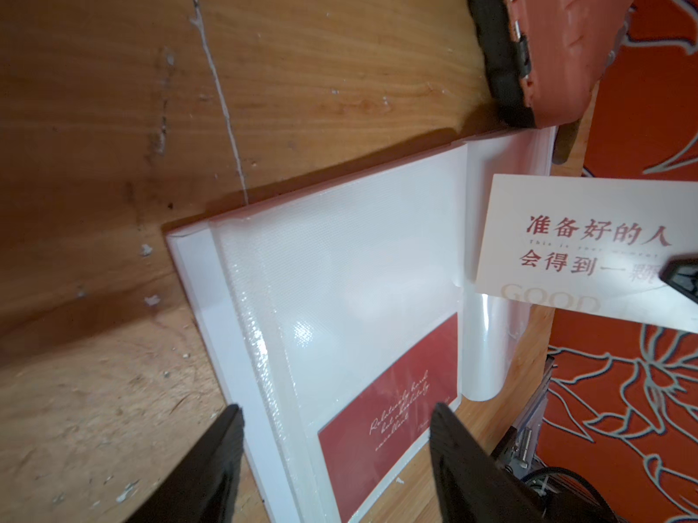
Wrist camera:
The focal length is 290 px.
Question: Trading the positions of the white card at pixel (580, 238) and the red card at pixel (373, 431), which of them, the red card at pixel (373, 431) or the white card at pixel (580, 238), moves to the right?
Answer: the red card

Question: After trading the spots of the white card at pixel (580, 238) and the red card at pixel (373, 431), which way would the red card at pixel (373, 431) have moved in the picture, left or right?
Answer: right

